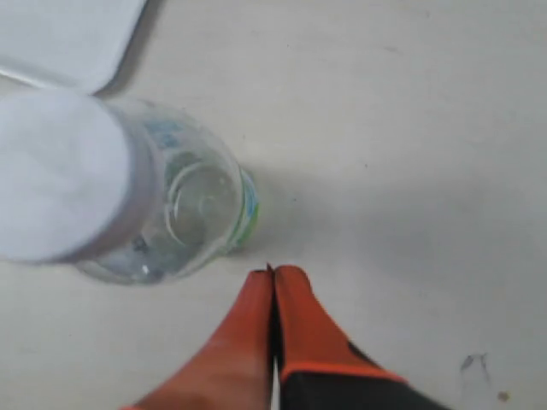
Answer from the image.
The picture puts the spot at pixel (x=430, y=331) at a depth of 304 millimetres.
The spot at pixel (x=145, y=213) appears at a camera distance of 99 millimetres.
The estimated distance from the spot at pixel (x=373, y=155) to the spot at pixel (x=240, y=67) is 122 millimetres.
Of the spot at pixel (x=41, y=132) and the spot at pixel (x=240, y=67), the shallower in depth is the spot at pixel (x=41, y=132).
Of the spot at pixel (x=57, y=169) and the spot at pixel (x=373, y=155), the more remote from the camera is the spot at pixel (x=373, y=155).
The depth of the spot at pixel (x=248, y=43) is 328 millimetres.
